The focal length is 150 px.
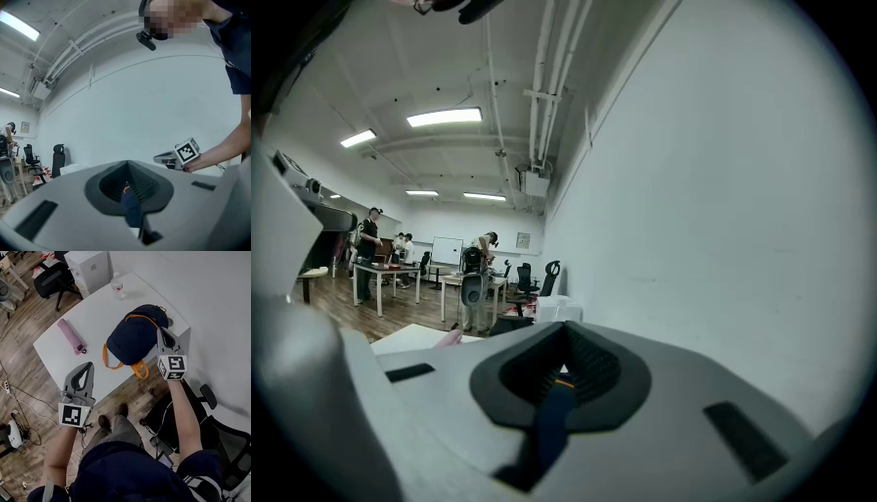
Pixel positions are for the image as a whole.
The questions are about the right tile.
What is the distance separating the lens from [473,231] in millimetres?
4459

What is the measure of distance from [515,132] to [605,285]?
321.6 cm

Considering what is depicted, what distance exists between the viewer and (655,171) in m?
0.430

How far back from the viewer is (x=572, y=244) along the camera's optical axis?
141.3cm

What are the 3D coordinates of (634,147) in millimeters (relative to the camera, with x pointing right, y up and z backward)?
(315, 447, -545)

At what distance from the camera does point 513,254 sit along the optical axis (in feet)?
15.658

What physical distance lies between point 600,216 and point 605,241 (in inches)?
7.07

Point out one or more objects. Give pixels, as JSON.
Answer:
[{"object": "white ceiling pipes", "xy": [542, 59]}]

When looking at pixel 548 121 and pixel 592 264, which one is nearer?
pixel 592 264

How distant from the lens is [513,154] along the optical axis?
2746 mm

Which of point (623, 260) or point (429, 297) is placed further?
point (429, 297)

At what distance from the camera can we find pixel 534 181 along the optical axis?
2.967 metres

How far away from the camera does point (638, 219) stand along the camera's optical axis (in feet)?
1.691

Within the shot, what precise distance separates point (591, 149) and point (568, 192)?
2.534ft

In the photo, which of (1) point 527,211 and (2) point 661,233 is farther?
(1) point 527,211

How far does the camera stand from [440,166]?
9.969ft

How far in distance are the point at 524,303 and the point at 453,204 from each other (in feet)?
15.755

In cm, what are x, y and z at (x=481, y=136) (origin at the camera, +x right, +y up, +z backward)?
(-159.8, 217.6, -226.2)
